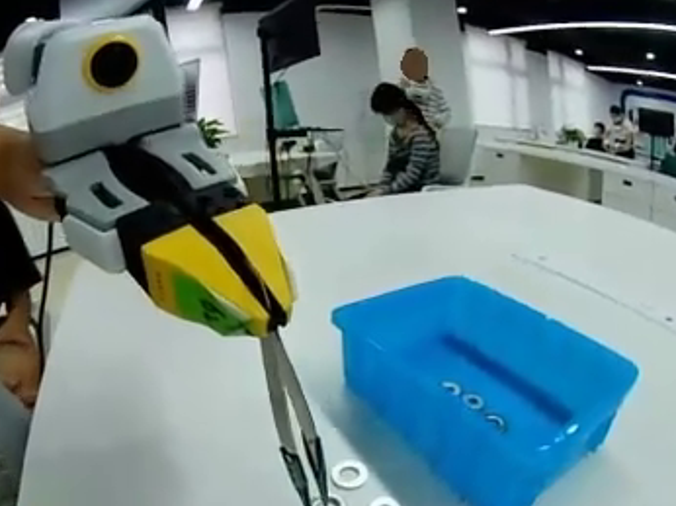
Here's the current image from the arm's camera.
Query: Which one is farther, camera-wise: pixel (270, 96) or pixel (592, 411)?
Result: It's pixel (270, 96).
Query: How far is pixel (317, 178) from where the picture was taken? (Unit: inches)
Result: It's 97 in away.
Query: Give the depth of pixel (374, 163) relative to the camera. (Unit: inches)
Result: 194 in.
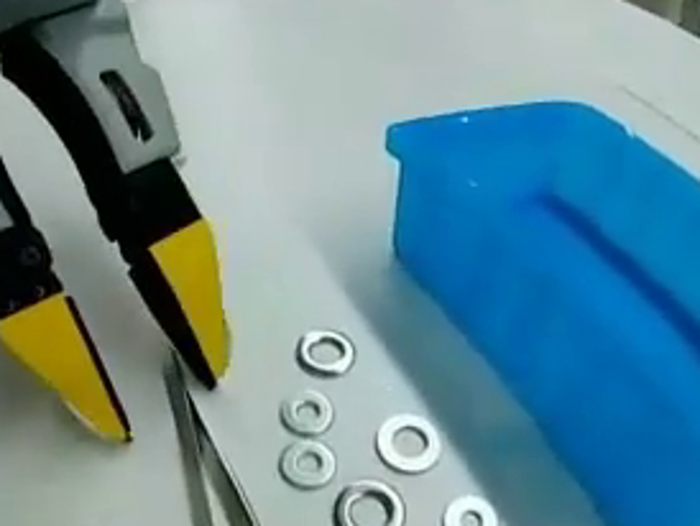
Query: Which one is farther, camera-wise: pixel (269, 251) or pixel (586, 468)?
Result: It's pixel (269, 251).
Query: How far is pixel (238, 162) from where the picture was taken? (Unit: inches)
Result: It's 11 in away.
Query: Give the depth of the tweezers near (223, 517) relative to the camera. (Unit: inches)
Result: 5 in.
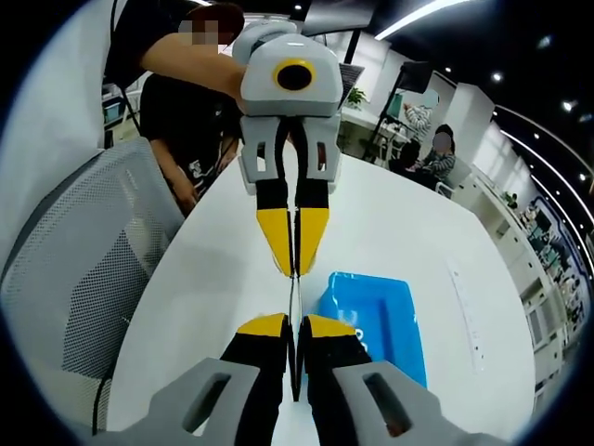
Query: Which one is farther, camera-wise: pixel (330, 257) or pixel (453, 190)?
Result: It's pixel (453, 190).
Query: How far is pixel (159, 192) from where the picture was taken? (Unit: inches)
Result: It's 9 in away.
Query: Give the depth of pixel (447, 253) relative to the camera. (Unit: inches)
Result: 16 in.
